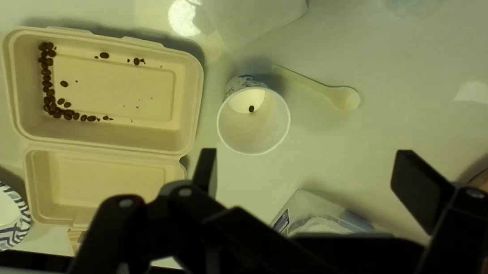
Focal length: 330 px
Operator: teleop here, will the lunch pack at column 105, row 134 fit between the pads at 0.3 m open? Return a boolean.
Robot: true
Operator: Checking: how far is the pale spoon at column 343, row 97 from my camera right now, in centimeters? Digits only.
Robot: 50
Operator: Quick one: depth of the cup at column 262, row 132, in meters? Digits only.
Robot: 0.44
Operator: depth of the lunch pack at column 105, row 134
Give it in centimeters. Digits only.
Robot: 47
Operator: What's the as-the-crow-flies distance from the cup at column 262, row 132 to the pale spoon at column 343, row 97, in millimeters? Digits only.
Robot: 149
